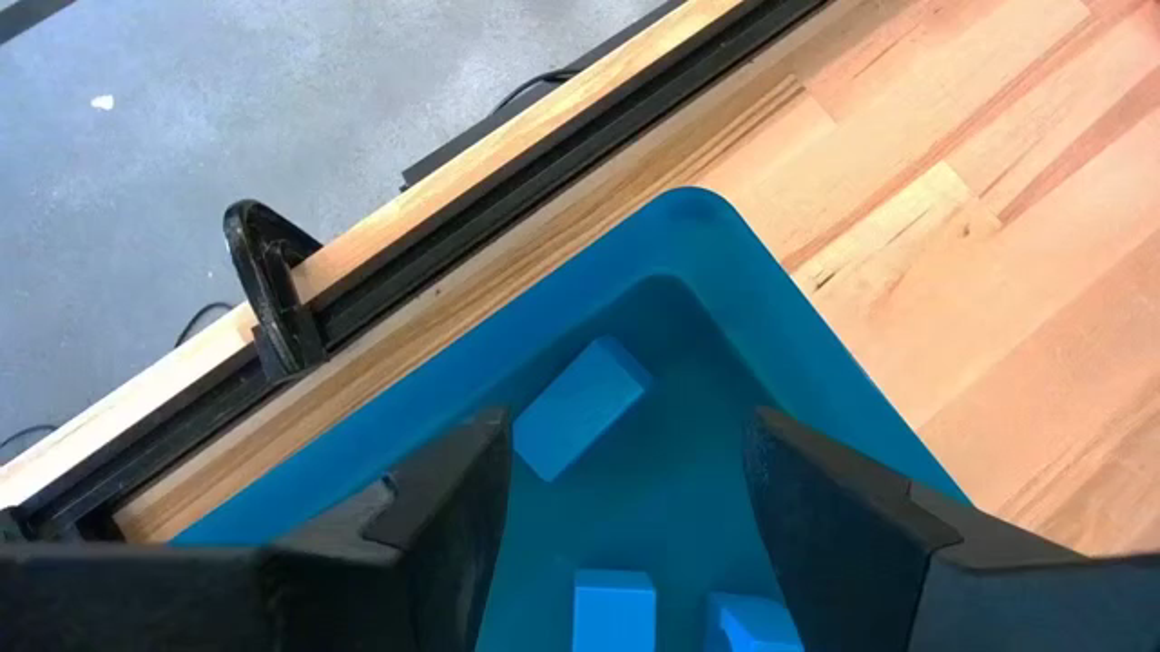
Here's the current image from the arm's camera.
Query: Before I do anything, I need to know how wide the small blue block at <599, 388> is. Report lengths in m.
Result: 0.030 m.
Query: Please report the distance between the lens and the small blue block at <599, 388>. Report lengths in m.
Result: 0.244 m.
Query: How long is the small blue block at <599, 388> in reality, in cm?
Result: 6.3 cm.
